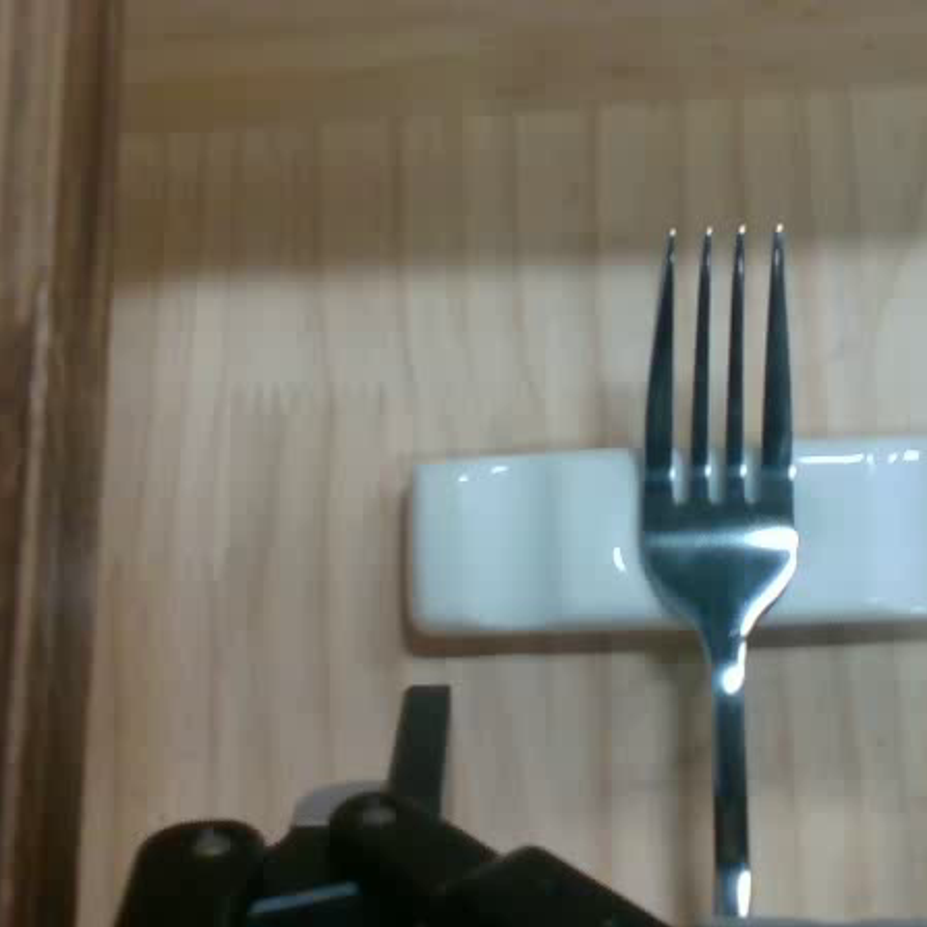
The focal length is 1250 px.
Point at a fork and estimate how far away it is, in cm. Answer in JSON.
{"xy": [726, 519], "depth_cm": 22.7}
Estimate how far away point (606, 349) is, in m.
0.25
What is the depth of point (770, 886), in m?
0.22
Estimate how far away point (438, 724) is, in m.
0.16
